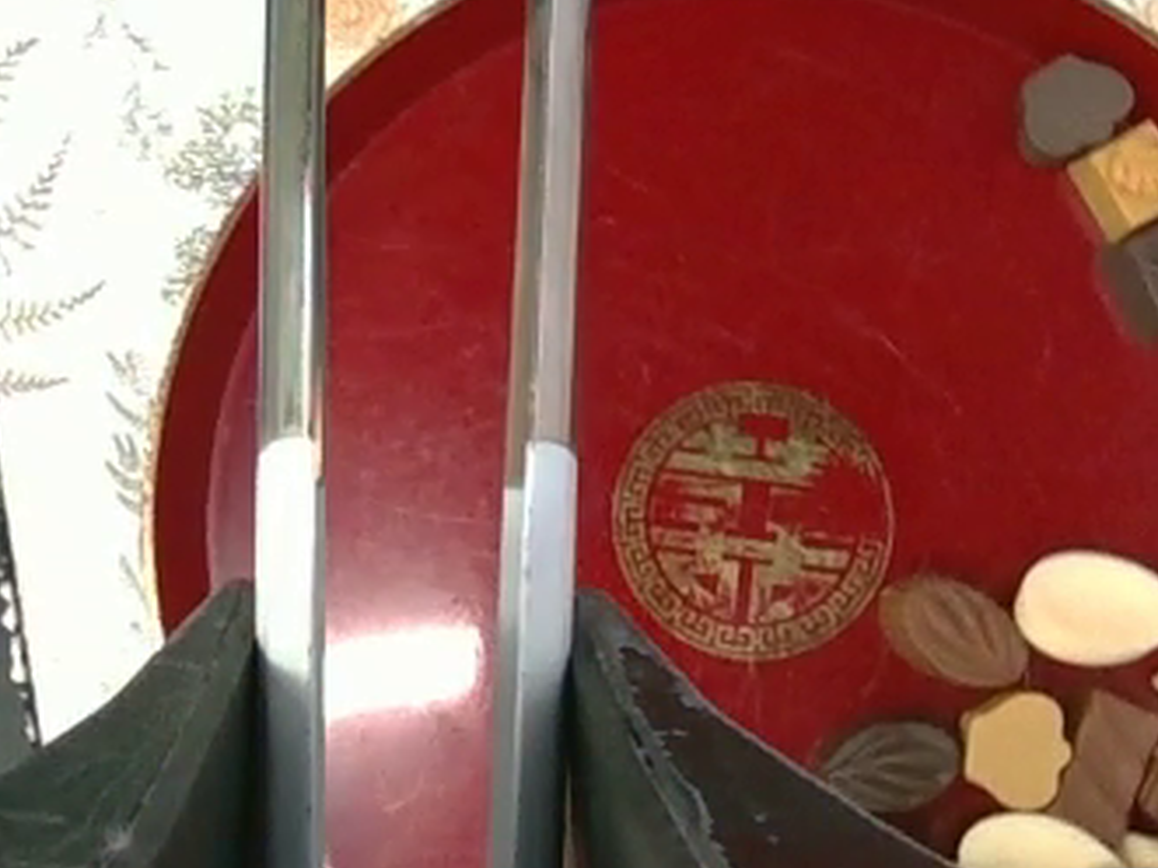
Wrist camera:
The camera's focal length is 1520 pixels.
Is the gold-brown emblem narrower than a width of 9 cm?
yes

The red plate at pixel (x=848, y=299) doesn't move. Which direction in the frame, up or down, does the gold-brown emblem have to travel to reach it?
up

Move the red plate at pixel (x=848, y=299), not the camera: which way, horizontally, gets it centred in the image?
left

